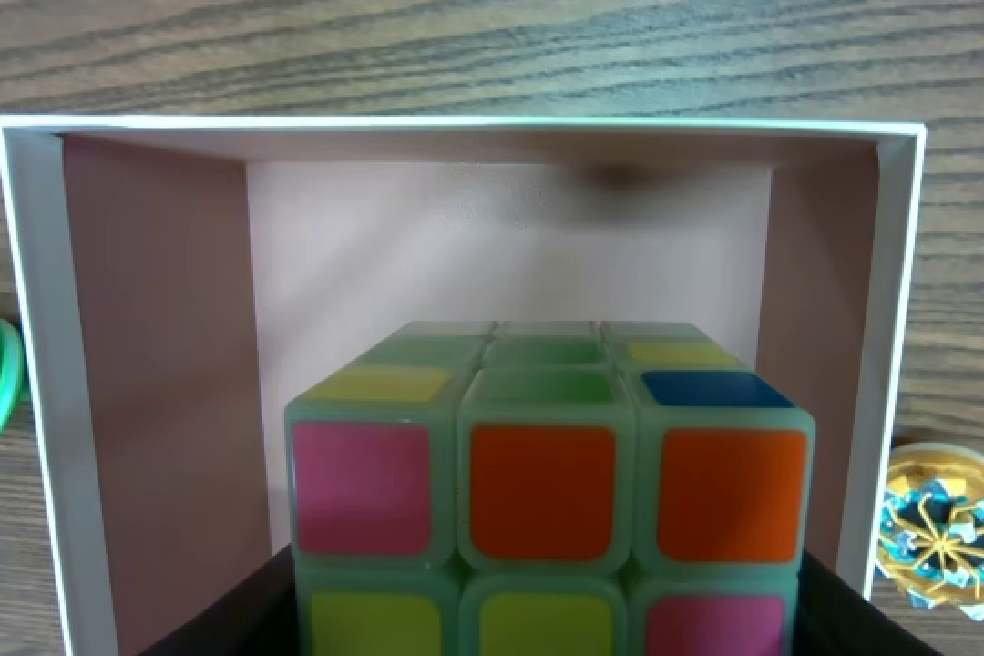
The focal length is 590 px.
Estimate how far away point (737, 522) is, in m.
0.062
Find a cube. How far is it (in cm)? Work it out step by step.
Location: (547, 418)
Opposite edges: (460, 471), (631, 471)
Size in pixels = 631 - 460 = 171 px
Actual size ≈ 1.8 cm
Distance from the camera = focal length * actual size / size in pixels = 590 * 1.8 / 171 = 6.2 cm
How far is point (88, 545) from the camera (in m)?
0.148
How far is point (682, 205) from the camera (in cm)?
20.4
